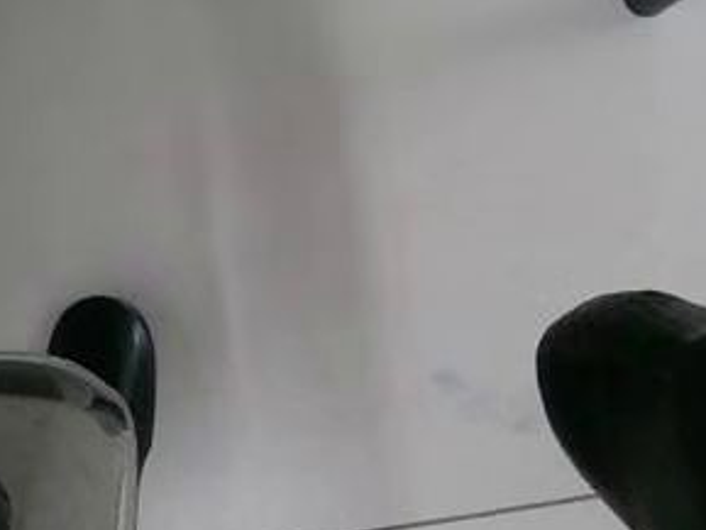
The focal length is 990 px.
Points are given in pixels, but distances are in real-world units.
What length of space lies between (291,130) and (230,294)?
0.347ft

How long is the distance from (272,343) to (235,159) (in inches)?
4.47

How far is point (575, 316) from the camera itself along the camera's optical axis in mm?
109

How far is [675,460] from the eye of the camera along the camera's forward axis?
3.33 inches

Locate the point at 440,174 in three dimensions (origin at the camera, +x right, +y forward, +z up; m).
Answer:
(0.051, 0.622, 0.054)

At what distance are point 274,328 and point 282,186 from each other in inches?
3.39

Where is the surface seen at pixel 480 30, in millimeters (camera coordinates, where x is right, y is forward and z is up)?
(73, 627, 140)

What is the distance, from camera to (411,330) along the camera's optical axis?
24.27 inches

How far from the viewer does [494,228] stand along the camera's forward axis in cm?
62.6

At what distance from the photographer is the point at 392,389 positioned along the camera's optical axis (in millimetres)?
614

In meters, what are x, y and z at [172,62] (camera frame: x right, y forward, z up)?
(-0.110, 0.601, 0.123)

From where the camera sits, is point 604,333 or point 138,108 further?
point 138,108

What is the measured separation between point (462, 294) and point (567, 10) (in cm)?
18.1

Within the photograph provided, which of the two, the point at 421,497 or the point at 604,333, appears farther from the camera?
the point at 421,497

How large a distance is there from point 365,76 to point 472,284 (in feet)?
0.46

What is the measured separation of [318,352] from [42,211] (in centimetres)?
18.9

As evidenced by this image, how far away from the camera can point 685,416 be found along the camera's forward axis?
0.274 feet

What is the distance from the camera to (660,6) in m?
0.63

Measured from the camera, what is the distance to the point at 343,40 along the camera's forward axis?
0.61 metres

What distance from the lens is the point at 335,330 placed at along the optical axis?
60.9 cm

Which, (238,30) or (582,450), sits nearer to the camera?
(582,450)
